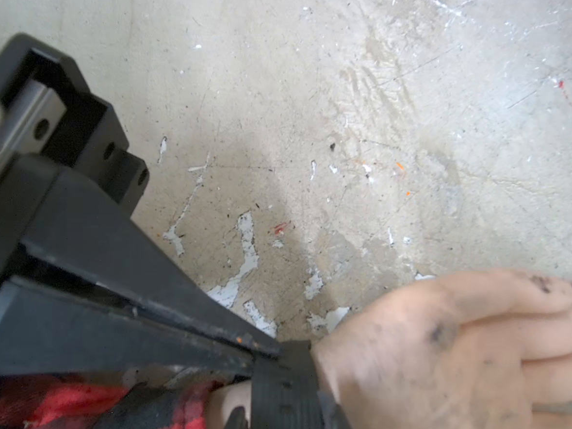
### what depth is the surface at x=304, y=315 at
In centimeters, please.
17 centimeters

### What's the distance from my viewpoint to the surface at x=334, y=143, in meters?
0.20 meters

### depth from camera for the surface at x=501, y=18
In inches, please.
9 inches

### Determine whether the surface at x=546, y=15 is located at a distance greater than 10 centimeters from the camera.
yes

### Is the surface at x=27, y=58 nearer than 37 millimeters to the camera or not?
no

